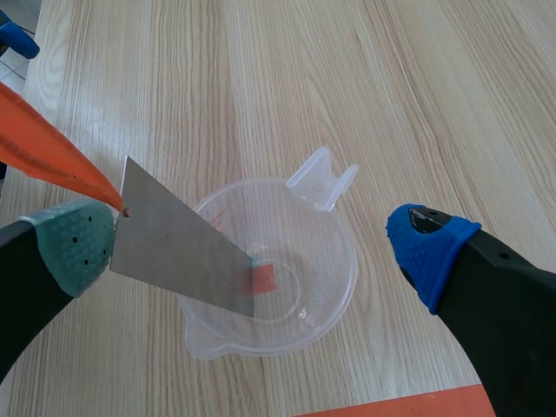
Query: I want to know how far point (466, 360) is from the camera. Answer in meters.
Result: 0.235m.
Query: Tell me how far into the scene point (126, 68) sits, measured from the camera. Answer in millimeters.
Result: 339mm.
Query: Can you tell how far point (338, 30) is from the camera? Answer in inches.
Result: 14.4in.
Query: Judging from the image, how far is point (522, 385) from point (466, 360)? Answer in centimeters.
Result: 20.3cm.
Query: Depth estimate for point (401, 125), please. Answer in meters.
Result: 0.317m.
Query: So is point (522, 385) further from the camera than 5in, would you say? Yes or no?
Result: No.
